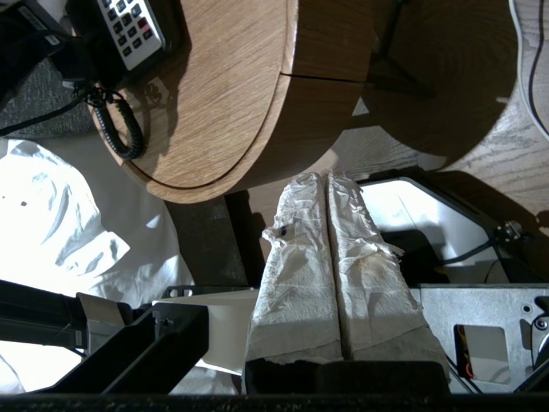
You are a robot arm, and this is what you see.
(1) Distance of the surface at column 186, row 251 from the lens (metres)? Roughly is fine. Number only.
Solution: 1.01
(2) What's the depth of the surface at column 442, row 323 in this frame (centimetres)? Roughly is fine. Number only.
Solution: 45
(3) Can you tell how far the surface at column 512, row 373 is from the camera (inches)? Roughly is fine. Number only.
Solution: 16
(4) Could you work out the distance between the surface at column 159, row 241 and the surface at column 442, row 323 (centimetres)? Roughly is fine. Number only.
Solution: 71
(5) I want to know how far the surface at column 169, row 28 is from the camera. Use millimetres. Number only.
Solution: 392
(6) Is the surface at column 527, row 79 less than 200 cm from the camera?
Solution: Yes.
